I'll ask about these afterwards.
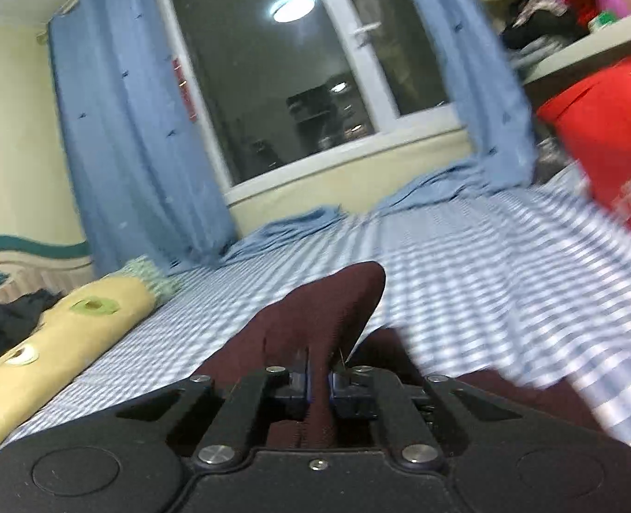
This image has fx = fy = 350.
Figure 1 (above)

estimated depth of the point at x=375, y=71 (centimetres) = 139.8
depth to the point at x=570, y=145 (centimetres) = 48.5
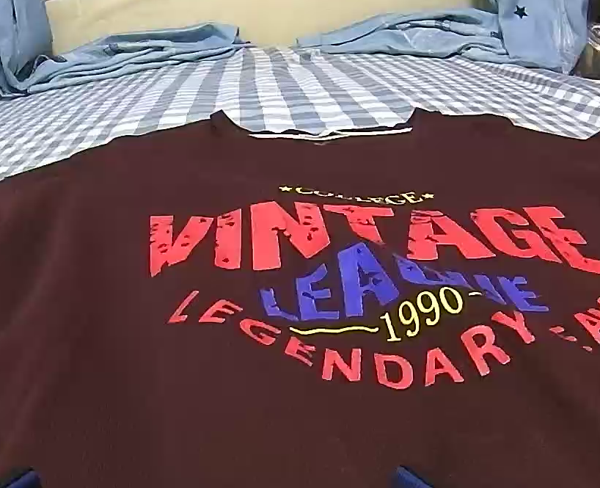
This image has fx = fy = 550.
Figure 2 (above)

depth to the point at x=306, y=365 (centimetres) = 20.4
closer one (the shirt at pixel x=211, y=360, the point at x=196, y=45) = shirt at pixel x=211, y=360
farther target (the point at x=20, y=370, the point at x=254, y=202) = point at x=254, y=202
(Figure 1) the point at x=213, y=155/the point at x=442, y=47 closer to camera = point at x=442, y=47
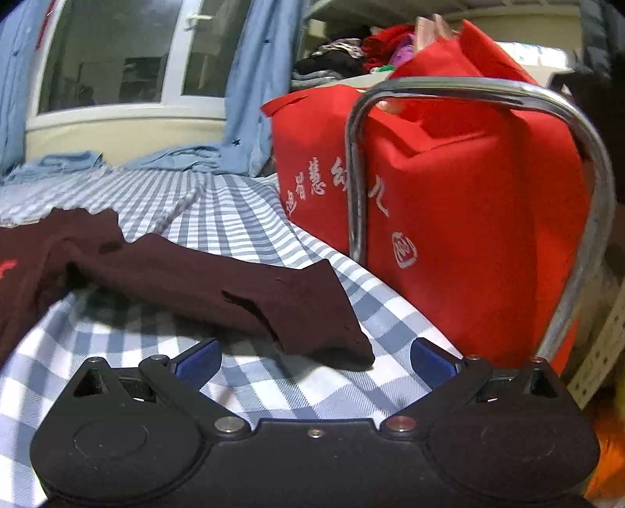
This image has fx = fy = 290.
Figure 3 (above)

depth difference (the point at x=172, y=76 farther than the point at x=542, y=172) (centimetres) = 94.2
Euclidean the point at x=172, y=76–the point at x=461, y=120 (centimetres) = 149.1
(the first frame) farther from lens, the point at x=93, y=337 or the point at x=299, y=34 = point at x=299, y=34
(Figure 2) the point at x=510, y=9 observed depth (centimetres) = 113.8
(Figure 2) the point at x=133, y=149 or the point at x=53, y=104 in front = point at x=133, y=149
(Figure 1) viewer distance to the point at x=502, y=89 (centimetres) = 95.8
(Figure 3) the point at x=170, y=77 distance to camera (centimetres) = 108.8
